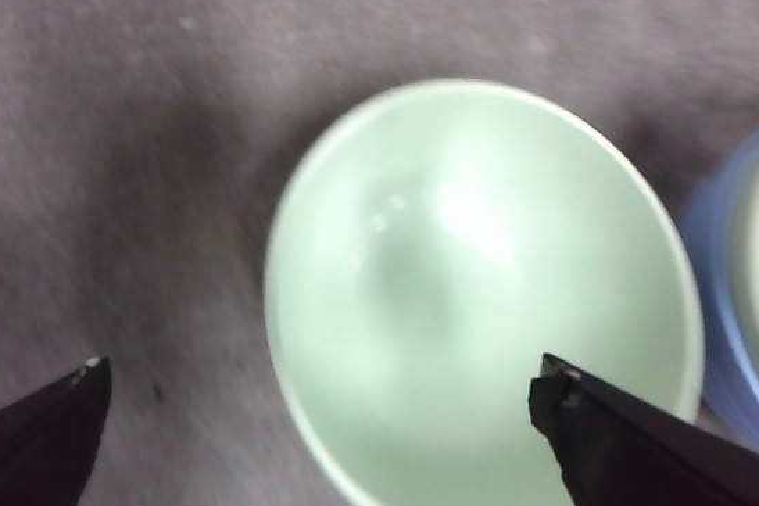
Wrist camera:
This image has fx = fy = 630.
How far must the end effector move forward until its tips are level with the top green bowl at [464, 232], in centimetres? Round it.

About 12 centimetres.

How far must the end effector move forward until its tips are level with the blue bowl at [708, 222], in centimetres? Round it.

About 10 centimetres.

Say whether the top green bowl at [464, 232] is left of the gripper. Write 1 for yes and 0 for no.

0

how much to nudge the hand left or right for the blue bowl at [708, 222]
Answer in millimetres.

Right 135 millimetres.

